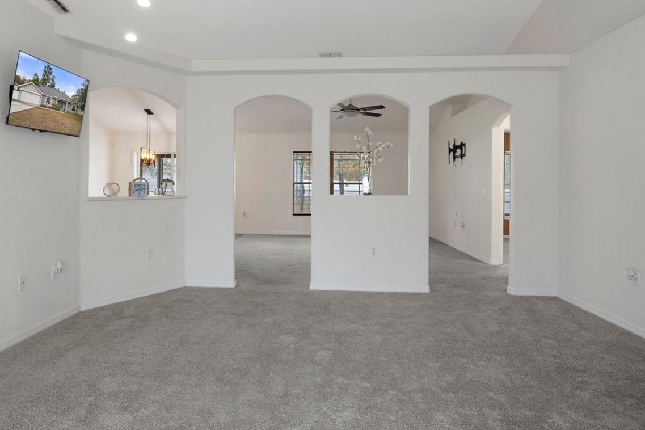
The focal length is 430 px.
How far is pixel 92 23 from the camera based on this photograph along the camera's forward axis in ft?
16.8

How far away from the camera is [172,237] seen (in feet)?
16.4

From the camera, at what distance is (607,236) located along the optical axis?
432cm

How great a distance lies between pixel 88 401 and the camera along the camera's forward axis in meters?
2.38

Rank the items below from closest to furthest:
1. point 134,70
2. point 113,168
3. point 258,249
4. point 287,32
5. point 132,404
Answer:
1. point 132,404
2. point 134,70
3. point 287,32
4. point 258,249
5. point 113,168

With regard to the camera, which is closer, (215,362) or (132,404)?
(132,404)

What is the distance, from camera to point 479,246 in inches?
303

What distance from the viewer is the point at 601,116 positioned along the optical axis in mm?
4370

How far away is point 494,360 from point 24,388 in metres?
3.08

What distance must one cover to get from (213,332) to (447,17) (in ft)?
14.6

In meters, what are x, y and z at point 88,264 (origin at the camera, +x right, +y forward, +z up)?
(-2.32, 4.14, -0.48)

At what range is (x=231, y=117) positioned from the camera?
16.7ft

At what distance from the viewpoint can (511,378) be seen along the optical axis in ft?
9.69

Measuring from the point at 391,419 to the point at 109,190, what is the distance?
11.9 ft

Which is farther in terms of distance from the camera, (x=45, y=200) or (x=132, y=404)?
(x=45, y=200)

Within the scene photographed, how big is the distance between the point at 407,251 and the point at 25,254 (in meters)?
3.88

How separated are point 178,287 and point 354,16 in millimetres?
3870

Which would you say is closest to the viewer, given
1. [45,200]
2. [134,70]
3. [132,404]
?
[132,404]

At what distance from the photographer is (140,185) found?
4.67 m

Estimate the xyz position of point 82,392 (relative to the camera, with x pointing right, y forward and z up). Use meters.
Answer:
(-1.41, 2.48, -1.04)

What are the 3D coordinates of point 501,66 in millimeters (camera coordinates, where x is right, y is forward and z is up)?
(1953, 4886, 1649)

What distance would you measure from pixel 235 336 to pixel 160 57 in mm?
3022

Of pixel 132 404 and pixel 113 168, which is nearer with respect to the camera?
pixel 132 404
